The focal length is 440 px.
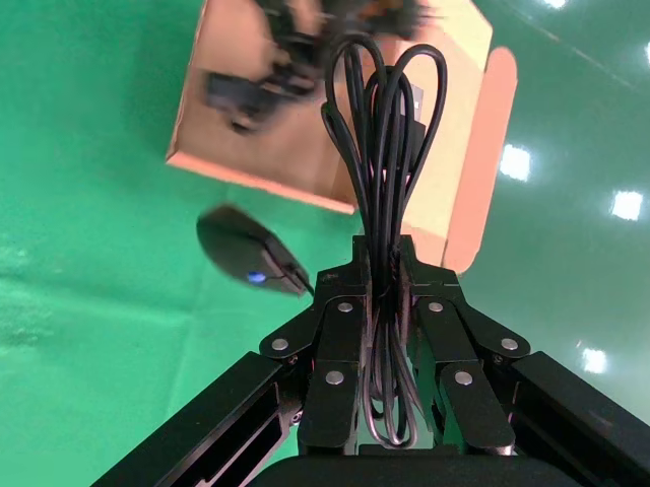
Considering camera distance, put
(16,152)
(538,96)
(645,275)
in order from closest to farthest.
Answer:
(16,152), (538,96), (645,275)

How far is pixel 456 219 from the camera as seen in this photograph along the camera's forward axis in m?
0.562

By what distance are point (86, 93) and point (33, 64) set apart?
40 mm

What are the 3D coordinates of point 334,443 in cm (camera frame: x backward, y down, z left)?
(-7.3, 3.3, -0.2)

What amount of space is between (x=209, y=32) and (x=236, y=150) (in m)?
0.109

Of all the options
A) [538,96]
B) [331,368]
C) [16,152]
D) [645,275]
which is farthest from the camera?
[645,275]

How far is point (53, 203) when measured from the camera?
386 mm

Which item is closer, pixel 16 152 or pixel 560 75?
pixel 16 152

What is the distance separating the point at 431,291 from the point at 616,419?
0.175ft

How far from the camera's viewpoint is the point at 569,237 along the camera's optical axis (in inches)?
26.46

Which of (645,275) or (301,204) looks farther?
(645,275)

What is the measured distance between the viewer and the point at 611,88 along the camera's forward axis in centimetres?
68.5

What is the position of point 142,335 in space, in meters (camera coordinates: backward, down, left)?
(-0.425, 0.086, 0.170)

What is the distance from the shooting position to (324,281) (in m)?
0.129

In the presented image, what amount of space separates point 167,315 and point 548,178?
0.553 meters

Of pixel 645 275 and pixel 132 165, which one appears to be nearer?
pixel 132 165

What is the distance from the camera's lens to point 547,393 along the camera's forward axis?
0.083m

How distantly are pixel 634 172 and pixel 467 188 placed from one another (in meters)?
0.394

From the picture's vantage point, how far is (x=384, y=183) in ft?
0.459

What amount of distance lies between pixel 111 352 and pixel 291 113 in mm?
287

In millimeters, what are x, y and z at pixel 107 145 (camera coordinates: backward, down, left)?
(-398, -85, 188)

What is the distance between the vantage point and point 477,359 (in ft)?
0.299

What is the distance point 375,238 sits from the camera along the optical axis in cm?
14.1
